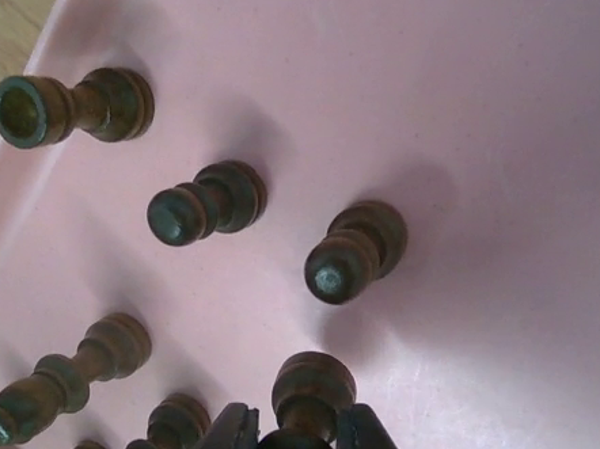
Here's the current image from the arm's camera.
[request] How far is pixel (155,415) from where the picture was taken? Tell me briefly.
[reply] The camera is 134 mm from pixel (155,415).
[request] For this image, is the camera closer to pixel (365,4) or not, when compared with pixel (18,151)? Reply YES or NO.
[reply] YES.
[request] What's the distance from my viewpoint to pixel (57,356)? Tell me briefly.
[reply] Close to 120 mm.
[request] Does pixel (545,25) sit beyond the 200 mm mark from the camera? Reply YES or NO.
[reply] NO.
[request] Guess how far pixel (477,182) is from the lens. Tell me briefly.
[reply] 100 mm, roughly.
[request] Depth estimate for pixel (564,59), please. Tell me briefly.
[reply] Its depth is about 90 mm.
